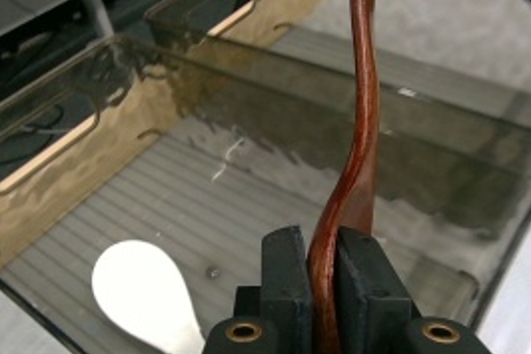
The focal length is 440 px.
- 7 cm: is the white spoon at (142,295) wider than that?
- no
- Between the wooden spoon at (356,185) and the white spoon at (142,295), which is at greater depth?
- the white spoon
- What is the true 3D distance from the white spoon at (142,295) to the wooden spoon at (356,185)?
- approximately 15.4 cm
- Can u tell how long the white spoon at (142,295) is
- approximately 6.6 cm
